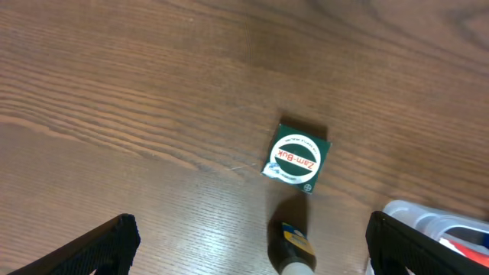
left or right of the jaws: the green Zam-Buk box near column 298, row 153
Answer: right
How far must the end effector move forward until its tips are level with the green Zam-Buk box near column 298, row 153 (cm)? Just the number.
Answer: 17.4
